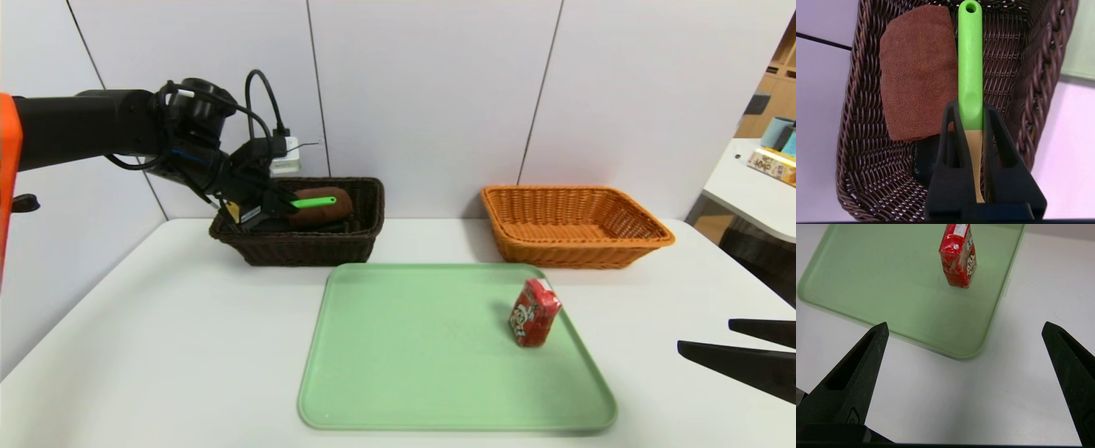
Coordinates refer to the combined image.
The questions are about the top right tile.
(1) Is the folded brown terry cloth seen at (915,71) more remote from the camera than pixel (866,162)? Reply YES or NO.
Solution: NO
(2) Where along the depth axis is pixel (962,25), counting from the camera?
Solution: approximately 12.1 cm
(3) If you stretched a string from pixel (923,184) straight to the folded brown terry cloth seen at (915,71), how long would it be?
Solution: approximately 15.5 cm
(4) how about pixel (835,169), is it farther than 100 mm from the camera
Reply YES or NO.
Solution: YES
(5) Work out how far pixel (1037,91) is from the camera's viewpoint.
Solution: approximately 14.2 cm
